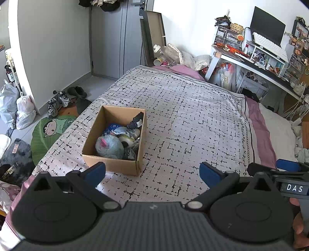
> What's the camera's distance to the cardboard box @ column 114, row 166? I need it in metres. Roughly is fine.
0.35 metres
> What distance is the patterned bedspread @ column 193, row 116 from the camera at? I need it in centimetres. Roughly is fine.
59 centimetres
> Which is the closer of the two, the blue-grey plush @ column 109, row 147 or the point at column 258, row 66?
the blue-grey plush @ column 109, row 147
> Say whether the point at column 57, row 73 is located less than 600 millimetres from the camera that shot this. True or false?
false
